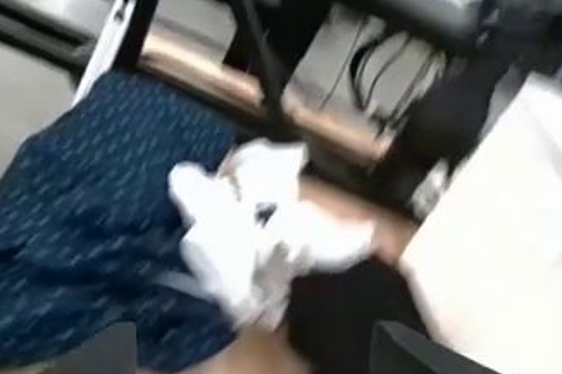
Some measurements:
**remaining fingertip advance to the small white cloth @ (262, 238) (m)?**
0.354 meters.

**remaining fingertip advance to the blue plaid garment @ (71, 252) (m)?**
0.267 meters.

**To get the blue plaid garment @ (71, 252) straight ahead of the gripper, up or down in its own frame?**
Down.

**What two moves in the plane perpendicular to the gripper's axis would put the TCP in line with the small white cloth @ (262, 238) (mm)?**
Right 40 millimeters, down 99 millimeters.

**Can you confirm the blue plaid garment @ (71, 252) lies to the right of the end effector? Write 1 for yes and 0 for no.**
0

